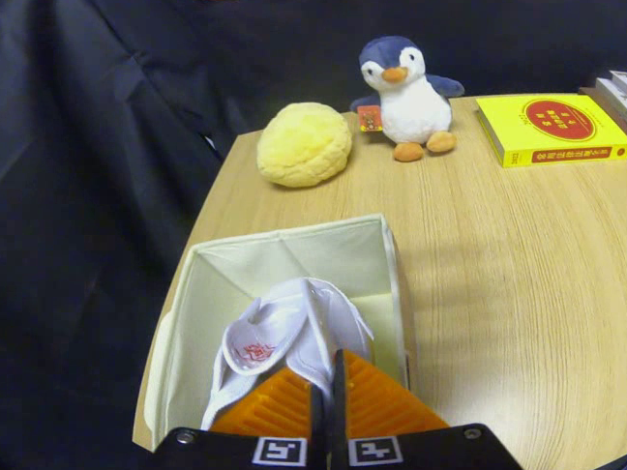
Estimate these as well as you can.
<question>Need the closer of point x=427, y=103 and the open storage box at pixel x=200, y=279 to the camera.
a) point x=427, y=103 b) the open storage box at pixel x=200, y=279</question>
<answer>b</answer>
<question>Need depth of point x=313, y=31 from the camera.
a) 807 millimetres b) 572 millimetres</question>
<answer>b</answer>
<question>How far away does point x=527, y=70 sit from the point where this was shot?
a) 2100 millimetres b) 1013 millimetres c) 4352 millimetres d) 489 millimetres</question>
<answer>d</answer>
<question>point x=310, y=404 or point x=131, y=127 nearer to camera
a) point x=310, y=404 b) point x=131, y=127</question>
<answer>a</answer>
